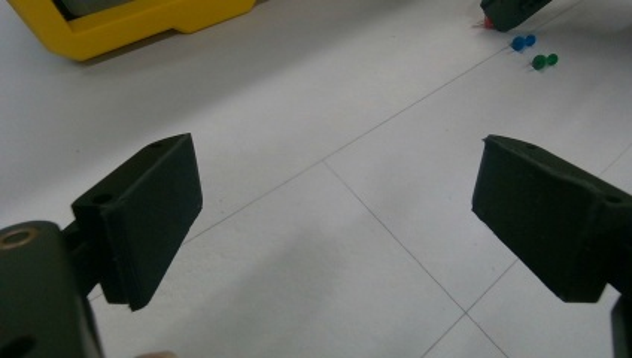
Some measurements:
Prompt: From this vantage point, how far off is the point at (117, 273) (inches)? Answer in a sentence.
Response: The camera is separated from the point at (117, 273) by 2.6 in.

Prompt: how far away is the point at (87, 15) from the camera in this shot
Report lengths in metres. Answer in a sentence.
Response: In this image, the depth of the point at (87, 15) is roughly 0.191 m.

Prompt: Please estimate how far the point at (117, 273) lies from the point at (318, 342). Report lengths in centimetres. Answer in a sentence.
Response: Measured in 3D, the distance from the point at (117, 273) to the point at (318, 342) is 7.9 cm.

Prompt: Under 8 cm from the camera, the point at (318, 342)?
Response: no

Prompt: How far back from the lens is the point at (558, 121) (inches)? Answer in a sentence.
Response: Relative to the camera, the point at (558, 121) sits at a depth of 7.3 in.

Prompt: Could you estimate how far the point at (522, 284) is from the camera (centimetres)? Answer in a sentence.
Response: From where the picture was taken, the point at (522, 284) is about 13.3 cm away.

